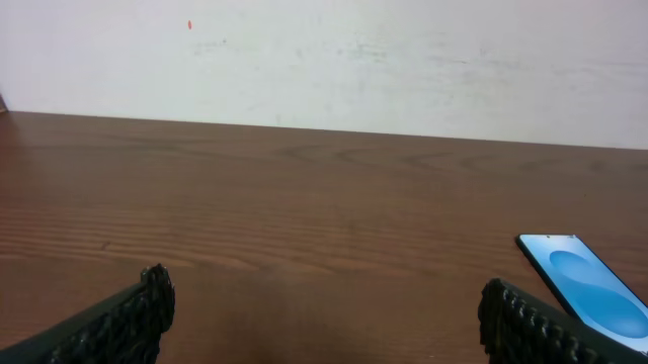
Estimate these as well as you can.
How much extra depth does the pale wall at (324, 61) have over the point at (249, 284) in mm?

About 249 millimetres

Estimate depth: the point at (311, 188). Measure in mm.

About 442 millimetres

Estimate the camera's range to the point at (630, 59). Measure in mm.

About 550 millimetres

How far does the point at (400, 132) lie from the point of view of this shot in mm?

About 617 millimetres

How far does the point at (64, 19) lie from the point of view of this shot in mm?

About 513 millimetres

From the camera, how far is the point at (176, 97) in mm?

About 579 millimetres

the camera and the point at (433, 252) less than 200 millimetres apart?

No

